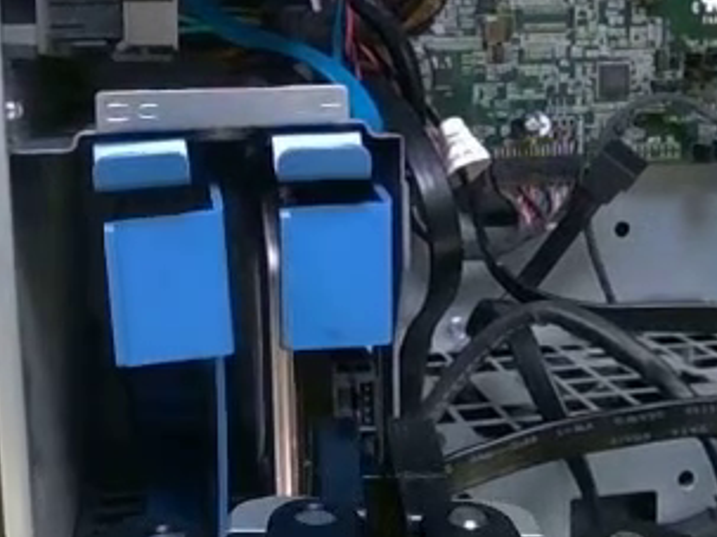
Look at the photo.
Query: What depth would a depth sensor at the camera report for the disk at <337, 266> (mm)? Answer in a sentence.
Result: The distance between the lens and the disk at <337, 266> is 168 millimetres.
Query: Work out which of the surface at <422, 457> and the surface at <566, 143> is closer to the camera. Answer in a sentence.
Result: Out of the surface at <422, 457> and the surface at <566, 143>, closest to the camera is the surface at <422, 457>.
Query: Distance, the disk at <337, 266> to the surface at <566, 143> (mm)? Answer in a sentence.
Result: The segment joining the disk at <337, 266> and the surface at <566, 143> has a length of 169 millimetres.
